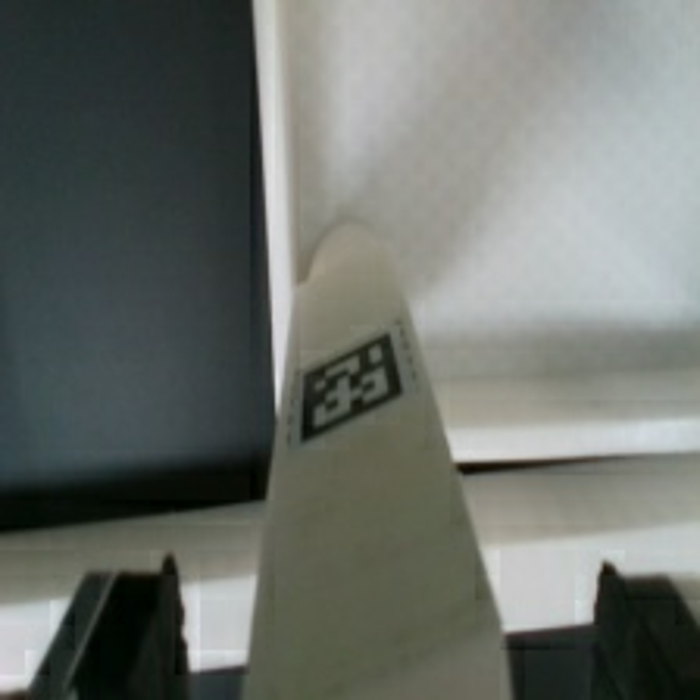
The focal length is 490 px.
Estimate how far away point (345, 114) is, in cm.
17.0
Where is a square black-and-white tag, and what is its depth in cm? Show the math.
Location: (351, 379)
Endpoints: (301, 409), (396, 362)
Size in pixels = √((396 - 301)² + (409 - 362)²) = 106 px
True size ≈ 2.2 cm
Depth = focal length · true size / size in pixels = 490 · 2.2 / 106 = 10.2 cm
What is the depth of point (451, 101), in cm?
17.1
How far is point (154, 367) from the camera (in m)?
0.186
